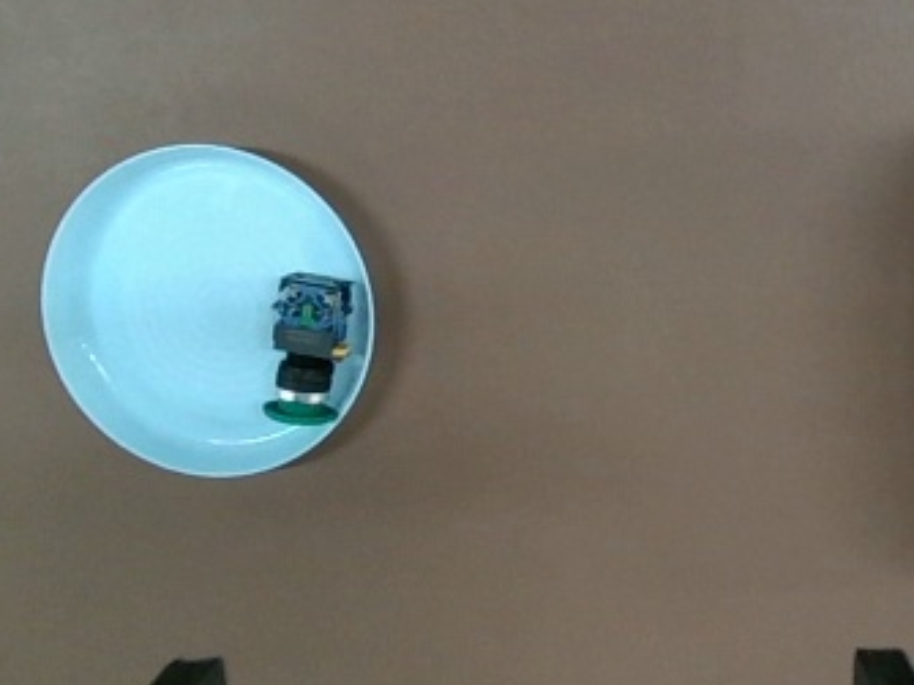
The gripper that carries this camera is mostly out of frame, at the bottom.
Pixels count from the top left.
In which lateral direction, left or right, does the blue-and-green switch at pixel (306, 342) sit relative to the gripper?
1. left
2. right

1. left

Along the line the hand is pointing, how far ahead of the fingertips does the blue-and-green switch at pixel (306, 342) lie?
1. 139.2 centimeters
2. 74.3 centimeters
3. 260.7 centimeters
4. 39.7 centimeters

4. 39.7 centimeters

